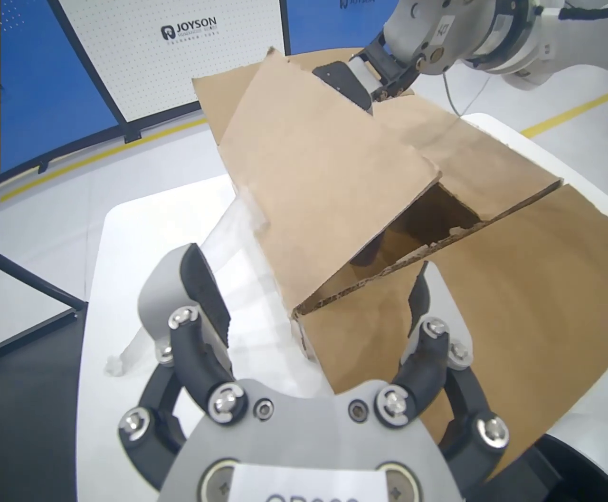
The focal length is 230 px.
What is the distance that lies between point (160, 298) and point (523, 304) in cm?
20.8

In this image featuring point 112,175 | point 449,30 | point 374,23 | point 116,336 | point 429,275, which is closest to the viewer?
point 429,275

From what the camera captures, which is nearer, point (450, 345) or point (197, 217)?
point (450, 345)

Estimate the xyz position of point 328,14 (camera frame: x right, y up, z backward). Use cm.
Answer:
(16.7, 205.7, -184.1)

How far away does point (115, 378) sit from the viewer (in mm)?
278

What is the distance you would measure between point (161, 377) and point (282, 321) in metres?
0.24

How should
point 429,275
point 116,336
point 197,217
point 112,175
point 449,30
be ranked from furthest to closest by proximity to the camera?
point 112,175 → point 197,217 → point 116,336 → point 449,30 → point 429,275

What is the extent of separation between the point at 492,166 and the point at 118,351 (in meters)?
0.51

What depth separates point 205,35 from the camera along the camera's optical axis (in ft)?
5.39

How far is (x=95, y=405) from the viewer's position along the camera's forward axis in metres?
0.26

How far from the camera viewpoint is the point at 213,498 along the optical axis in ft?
0.15

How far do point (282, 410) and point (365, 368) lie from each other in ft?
0.28

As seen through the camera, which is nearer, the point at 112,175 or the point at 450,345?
the point at 450,345

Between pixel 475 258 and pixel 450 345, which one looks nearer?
pixel 450 345

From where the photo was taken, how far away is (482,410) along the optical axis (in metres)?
0.07

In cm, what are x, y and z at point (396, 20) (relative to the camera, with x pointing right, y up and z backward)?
(6.0, 15.9, -14.5)

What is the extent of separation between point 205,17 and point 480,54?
229.1cm

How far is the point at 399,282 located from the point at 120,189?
1.98m

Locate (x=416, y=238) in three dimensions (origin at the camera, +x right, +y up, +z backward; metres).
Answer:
(0.172, 0.021, -0.362)

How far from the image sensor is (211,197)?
465 mm

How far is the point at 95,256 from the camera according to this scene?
1169mm

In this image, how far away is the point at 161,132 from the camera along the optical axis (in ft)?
6.45

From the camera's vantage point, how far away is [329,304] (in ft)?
0.50
